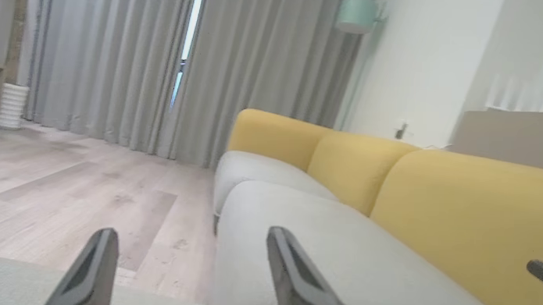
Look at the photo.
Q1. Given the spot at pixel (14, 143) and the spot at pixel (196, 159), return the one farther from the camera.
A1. the spot at pixel (196, 159)

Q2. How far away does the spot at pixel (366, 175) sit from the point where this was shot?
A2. 1.88 m

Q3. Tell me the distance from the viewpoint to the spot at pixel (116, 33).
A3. 3.48 m

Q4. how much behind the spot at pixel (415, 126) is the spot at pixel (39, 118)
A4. 1.08 m

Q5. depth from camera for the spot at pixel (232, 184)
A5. 1.84 m

